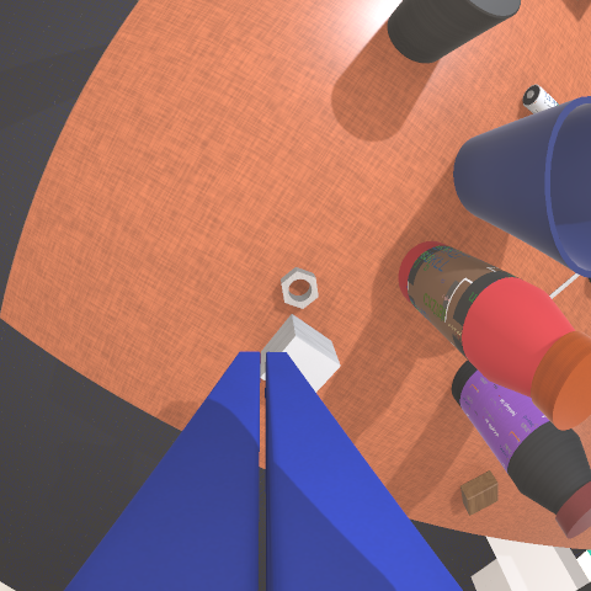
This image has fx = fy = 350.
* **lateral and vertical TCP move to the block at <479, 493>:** 20 centimeters to the right, then 18 centimeters down
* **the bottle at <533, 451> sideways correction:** 14 centimeters to the right
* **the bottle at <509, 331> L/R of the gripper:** Right
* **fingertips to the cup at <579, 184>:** 17 centimeters to the right, then 8 centimeters up, then 3 centimeters forward
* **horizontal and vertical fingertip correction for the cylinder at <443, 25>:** 8 centimeters to the right, then 14 centimeters up
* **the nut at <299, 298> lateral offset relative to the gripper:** 2 centimeters to the right
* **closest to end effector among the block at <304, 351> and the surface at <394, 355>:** The block at <304, 351>
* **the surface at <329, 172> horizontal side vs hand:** Right
